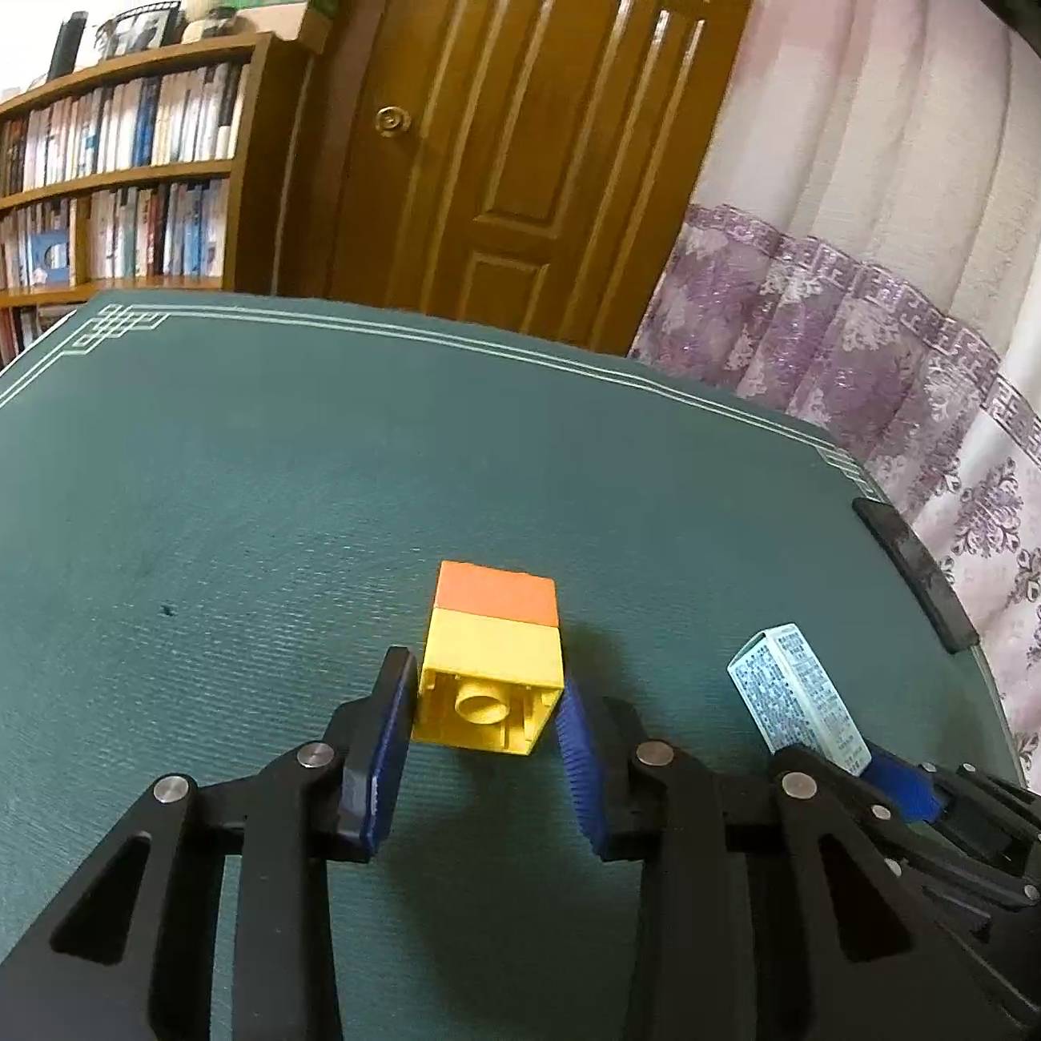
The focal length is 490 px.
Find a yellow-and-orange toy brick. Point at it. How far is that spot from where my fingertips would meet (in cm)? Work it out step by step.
Where the fingertips would meet: at (478, 663), depth ≈ 13.1 cm
Yellow-and-orange toy brick: at (493, 649), depth ≈ 11.0 cm
Forward = object depth − fingertip depth = 11.0 − 13.1 = -2.1 cm
Right of the fingertips ≈ 0.3 cm
Down from the fingertips ≈ -0.9 cm
Distance = √(forward² + right² + down²) = √((-2.1)² + 0.3² + (-0.9)²) = 2.3 cm
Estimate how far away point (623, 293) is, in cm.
102.3
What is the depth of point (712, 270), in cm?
63.9
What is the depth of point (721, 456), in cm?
31.9
